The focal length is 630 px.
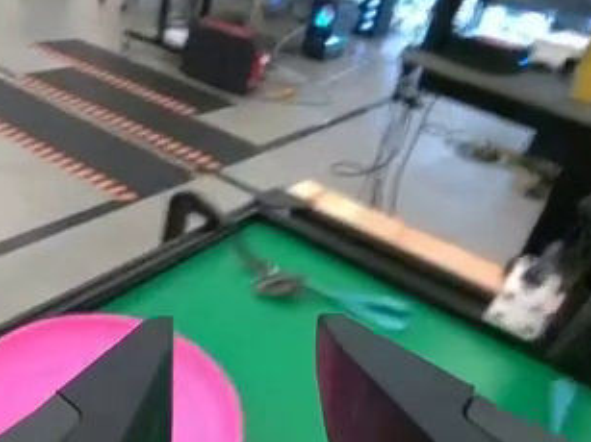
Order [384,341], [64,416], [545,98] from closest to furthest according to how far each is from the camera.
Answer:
[64,416] < [384,341] < [545,98]

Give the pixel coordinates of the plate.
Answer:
[35,398]

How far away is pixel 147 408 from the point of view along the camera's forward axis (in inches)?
2.82

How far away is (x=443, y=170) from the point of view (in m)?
3.557

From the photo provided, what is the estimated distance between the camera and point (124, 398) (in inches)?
2.77

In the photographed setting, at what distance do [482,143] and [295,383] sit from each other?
3583 millimetres

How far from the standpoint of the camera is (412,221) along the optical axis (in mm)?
2888

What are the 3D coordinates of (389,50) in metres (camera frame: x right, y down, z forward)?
(0.781, -1.458, 5.594)

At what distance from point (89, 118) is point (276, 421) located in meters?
2.820

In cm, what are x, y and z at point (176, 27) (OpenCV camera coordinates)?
(-83.3, -134.3, 429.5)

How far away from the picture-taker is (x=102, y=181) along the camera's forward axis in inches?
98.19

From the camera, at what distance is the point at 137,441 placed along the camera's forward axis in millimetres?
66

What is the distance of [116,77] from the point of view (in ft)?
11.958

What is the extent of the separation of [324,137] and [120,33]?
193.7cm

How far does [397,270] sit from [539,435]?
664 millimetres

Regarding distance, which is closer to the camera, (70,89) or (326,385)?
(326,385)

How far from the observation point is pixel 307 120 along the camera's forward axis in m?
3.745

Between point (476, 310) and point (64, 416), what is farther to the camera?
point (476, 310)
